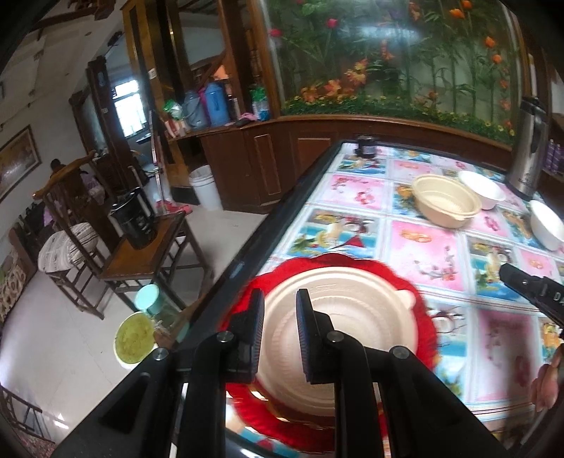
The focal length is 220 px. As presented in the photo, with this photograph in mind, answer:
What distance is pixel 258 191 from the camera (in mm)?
1602

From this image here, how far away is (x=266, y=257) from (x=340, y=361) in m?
0.256

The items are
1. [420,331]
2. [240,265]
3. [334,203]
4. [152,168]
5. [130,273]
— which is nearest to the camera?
[420,331]

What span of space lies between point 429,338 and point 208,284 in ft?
4.017

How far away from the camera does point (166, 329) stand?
39.4 centimetres

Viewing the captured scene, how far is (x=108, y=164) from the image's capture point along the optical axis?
2619 millimetres

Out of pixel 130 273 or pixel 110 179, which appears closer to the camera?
pixel 130 273

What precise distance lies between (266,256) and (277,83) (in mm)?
1370

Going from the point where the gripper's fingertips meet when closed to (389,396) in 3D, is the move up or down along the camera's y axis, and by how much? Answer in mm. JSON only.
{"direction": "down", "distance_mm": 20}

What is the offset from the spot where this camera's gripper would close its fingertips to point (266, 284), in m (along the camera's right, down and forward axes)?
(-0.013, 0.014, 0.093)

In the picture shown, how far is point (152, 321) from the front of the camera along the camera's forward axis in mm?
367

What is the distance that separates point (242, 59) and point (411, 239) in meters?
1.576

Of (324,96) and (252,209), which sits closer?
(324,96)

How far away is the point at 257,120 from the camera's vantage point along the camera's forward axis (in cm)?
133.0

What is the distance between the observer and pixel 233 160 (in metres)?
1.498

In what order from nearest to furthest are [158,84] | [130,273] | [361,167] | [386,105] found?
1. [361,167]
2. [130,273]
3. [386,105]
4. [158,84]

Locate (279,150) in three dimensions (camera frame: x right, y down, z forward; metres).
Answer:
(0.004, -0.623, 1.462)

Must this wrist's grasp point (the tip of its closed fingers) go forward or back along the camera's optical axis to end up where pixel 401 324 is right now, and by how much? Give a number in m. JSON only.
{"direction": "forward", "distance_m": 0.024}

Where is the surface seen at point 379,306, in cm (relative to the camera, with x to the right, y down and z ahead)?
(9.7, 6.6, 18.8)

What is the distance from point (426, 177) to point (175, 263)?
977 mm

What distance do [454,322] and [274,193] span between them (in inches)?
61.30

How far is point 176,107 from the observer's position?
4.690 ft

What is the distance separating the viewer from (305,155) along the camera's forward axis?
55.96 inches

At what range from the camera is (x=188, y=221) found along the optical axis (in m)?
1.862

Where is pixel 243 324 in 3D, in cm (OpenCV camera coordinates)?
(-1.5, 3.7, 8.8)

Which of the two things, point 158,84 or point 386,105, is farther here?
point 158,84

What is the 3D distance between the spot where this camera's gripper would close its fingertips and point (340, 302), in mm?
115
